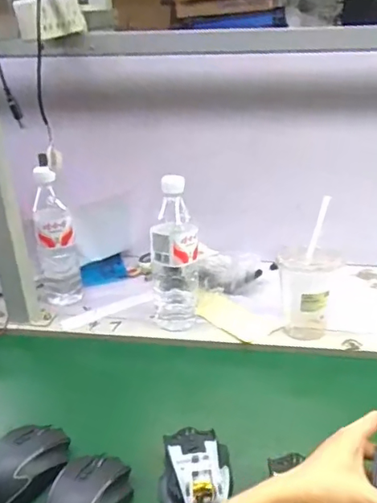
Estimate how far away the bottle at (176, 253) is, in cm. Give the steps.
Opposite edges: (173, 174), (173, 331)
Real size ≈ 23.2 cm
Size in pixels = 331 - 174 = 157 px
Focal length ≈ 540 px
Depth = focal length * real size / size in pixels = 540 * 23.2 / 157 = 79.8 cm
